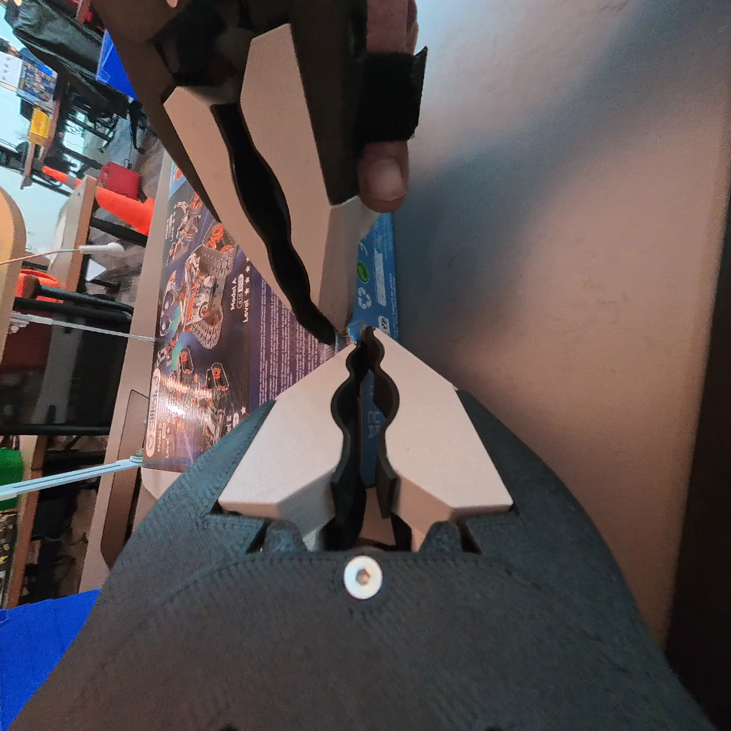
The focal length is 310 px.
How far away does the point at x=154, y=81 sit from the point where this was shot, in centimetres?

10.2 centimetres.

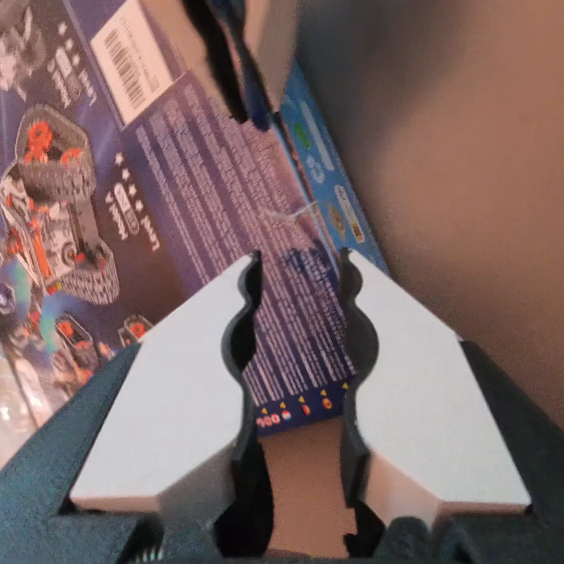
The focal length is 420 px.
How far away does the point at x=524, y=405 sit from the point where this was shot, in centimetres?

7.5 centimetres.

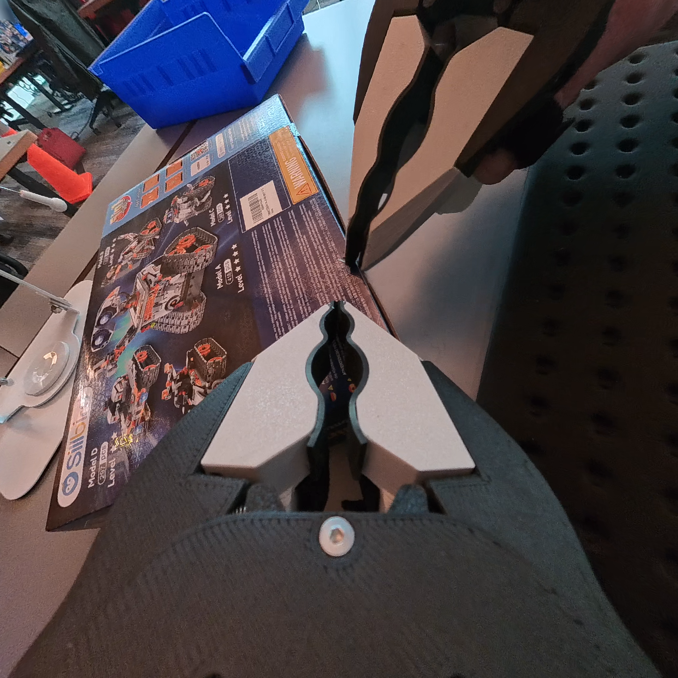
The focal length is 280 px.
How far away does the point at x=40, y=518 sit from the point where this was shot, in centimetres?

24.0 centimetres.

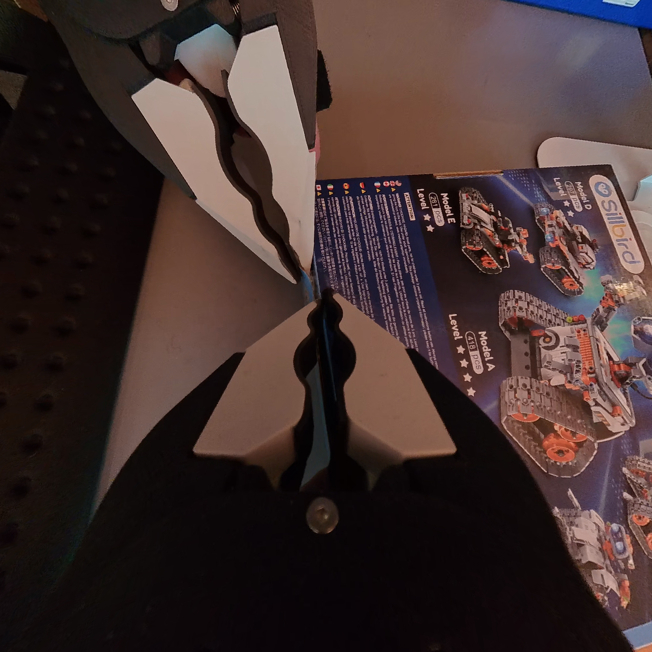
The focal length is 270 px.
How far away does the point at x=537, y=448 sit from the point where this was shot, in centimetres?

14.4 centimetres.

